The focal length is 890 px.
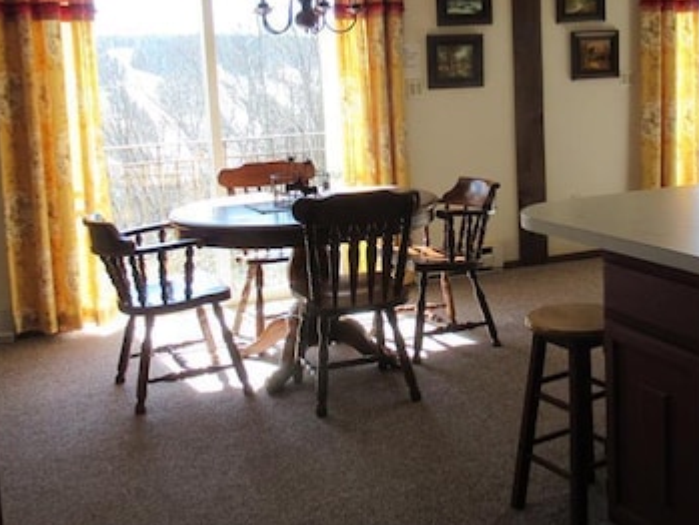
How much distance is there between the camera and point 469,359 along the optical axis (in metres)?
4.08

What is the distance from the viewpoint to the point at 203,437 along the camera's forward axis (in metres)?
3.44

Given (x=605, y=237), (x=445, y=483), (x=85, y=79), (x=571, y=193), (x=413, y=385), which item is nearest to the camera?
(x=605, y=237)

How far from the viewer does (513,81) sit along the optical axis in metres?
5.55

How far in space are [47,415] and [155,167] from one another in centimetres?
177

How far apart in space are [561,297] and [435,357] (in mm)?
1199

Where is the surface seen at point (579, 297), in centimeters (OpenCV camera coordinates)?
(129, 20, 496)

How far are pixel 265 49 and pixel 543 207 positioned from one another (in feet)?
9.98

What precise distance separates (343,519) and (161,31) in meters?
3.20

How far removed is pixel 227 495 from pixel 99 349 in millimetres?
1883

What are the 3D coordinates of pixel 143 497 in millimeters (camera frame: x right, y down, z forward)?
(-647, 740, 3002)

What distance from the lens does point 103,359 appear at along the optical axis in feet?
14.6

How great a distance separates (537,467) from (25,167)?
311 cm

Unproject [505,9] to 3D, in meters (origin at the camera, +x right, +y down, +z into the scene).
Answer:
(0.98, -1.59, 5.46)

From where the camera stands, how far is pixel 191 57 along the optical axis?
505 centimetres

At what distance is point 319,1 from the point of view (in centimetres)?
411

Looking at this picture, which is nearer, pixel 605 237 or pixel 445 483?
pixel 605 237

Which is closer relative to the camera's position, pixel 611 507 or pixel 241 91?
pixel 611 507

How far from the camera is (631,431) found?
2.26 m

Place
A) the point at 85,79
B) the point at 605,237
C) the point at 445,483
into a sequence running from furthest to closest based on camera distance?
the point at 85,79
the point at 445,483
the point at 605,237

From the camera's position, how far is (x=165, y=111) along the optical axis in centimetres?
507

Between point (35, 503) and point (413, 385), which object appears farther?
point (413, 385)

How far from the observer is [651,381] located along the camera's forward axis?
2.15m
